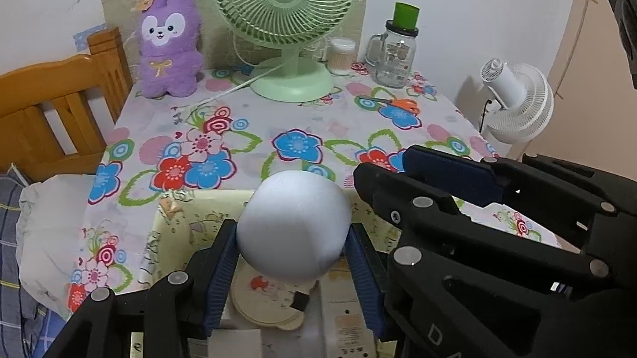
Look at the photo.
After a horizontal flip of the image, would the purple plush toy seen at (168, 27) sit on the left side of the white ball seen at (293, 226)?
No
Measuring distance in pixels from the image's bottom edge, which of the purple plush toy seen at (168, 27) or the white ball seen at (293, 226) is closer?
The white ball
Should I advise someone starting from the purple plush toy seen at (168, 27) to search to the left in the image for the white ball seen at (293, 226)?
No
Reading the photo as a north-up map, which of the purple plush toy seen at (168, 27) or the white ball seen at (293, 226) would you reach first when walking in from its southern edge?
The white ball
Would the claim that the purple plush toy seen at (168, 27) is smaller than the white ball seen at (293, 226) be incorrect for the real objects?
Yes
